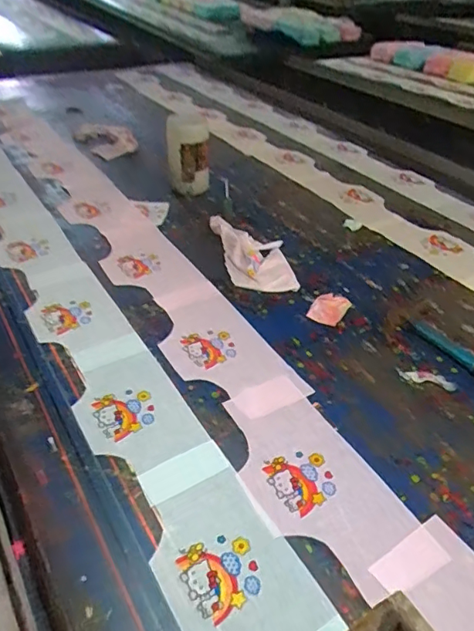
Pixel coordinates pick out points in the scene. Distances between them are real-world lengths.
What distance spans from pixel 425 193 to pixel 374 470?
81.6 cm

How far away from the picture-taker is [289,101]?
1599 mm

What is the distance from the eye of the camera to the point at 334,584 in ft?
1.681

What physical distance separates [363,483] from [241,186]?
81.0 centimetres

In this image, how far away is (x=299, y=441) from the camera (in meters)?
0.643

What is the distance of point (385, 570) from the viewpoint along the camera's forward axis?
52.6 cm

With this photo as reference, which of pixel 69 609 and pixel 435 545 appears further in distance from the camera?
pixel 435 545

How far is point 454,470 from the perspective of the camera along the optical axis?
621 mm

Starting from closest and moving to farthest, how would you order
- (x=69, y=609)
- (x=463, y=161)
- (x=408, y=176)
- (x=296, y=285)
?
(x=69, y=609) → (x=296, y=285) → (x=408, y=176) → (x=463, y=161)

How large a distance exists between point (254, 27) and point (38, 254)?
213.5 cm

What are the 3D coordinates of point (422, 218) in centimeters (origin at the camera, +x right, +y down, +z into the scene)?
(39.9, -20.8, 108.5)

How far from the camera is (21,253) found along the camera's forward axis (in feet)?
3.050

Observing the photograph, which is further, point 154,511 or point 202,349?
point 202,349

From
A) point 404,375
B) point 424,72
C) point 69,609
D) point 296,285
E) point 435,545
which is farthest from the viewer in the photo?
point 424,72

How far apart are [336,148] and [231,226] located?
0.572m

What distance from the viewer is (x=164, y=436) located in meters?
0.643

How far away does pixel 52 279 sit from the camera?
2.881 feet

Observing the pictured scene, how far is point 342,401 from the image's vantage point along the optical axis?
27.61 inches

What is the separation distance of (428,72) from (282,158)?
1.143 metres

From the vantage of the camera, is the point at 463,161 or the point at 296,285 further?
the point at 463,161

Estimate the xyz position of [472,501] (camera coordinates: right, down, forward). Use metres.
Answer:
(0.276, 0.218, 0.590)

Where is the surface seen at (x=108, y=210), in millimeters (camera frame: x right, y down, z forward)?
(-273, -224, 1070)

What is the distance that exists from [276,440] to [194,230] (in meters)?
0.514
